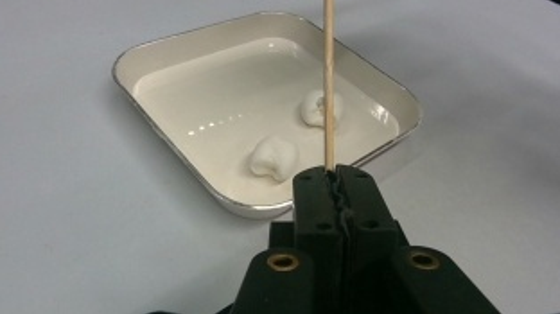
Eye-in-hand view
In reality, the white marshmallow seen at (275, 153) is 25 mm wide.
The distance between the camera and the white tray seen at (218, 81) comes out to 261 mm.
The 3D distance between the white marshmallow seen at (275, 153) and the white tray seen at (218, 81) comes to 81 mm.
